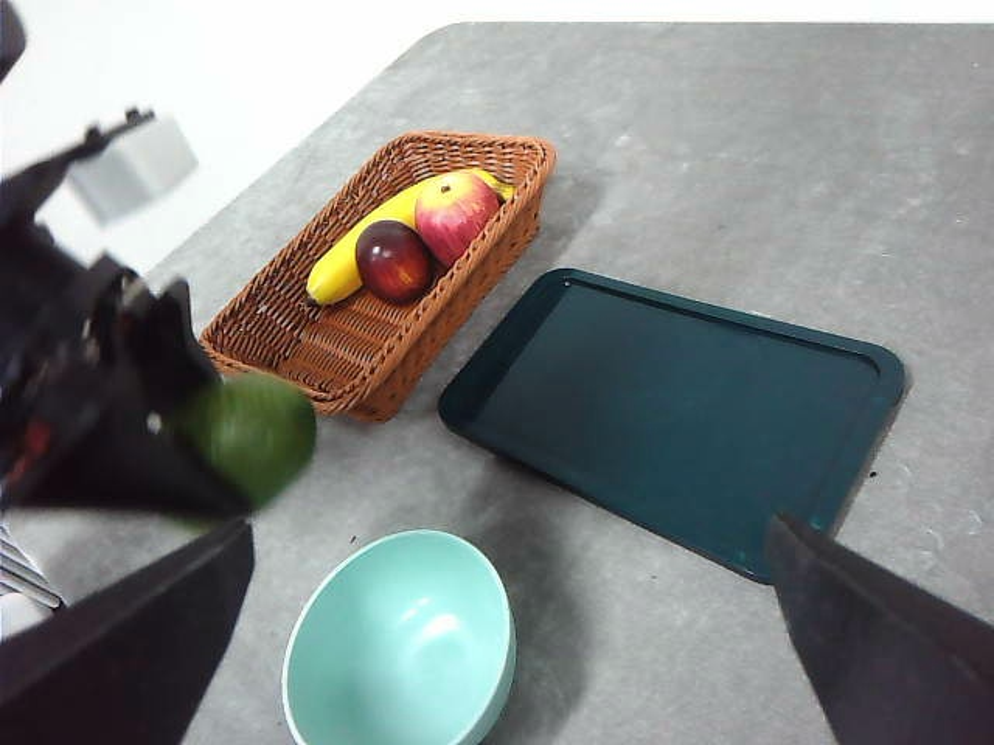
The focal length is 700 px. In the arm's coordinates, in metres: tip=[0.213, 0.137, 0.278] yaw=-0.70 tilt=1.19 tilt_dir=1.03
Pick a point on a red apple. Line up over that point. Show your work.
Red apple: pixel (457, 202)
Going straight down, the gripper lands: below the picture
Gap right in the picture ≈ -0.103 m
Gap up in the picture ≈ 0.406 m
Picture right, in the arm's axes = (cos(yaw), sin(yaw)) = (cos(-0.70), sin(-0.70)) = (0.765, -0.644)
Picture up, in the arm's axes = (-sin(yaw), cos(yaw)) = (0.644, 0.765)
Move = gap right · picture right + gap up · picture up = -0.103 · (0.765, -0.644) + 0.406 · (0.644, 0.765) = (0.183, 0.377) m
New position = tip + move = (0.213, 0.137) + (0.183, 0.377) = (0.396, 0.514) m
Distance to move = √(0.183² + 0.377²) = 0.419 m
Lined up to begin with (within 0.02 m)? 0.419 ≥ 0.02, so no
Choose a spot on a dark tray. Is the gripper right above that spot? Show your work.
Dark tray: pixel (702, 419)
Going straight down, the gripper lands: below the picture
Gap right in the picture ≈ 0.035 m
Gap up in the picture ≈ 0.215 m
Picture right, in the arm's axes = (cos(yaw), sin(yaw)) = (cos(-0.70), sin(-0.70)) = (0.765, -0.644)
Picture up, in the arm's axes = (-sin(yaw), cos(yaw)) = (0.644, 0.765)
Move = gap right · picture right + gap up · picture up = 0.035 · (0.765, -0.644) + 0.215 · (0.644, 0.765) = (0.165, 0.142) m
New position = tip + move = (0.213, 0.137) + (0.165, 0.142) = (0.378, 0.279) m
Distance to move = √(0.165² + 0.142²) = 0.218 m
Lined up (within 0.02 m)? 0.218 ≥ 0.02, so no
